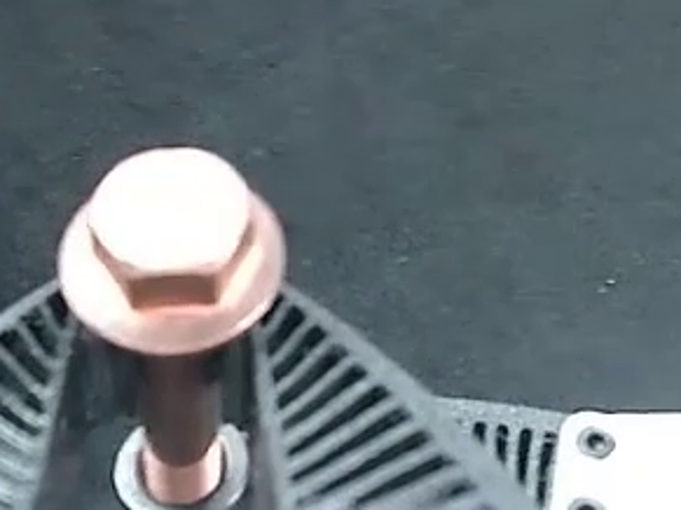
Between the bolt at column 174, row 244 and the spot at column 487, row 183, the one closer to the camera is the bolt at column 174, row 244.
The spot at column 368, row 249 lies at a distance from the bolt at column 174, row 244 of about 0.191 metres.
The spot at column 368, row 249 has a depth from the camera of 0.287 metres.
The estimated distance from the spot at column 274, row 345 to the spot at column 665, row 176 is 0.252 metres.
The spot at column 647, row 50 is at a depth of 0.355 metres.
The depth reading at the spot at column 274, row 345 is 0.107 metres.
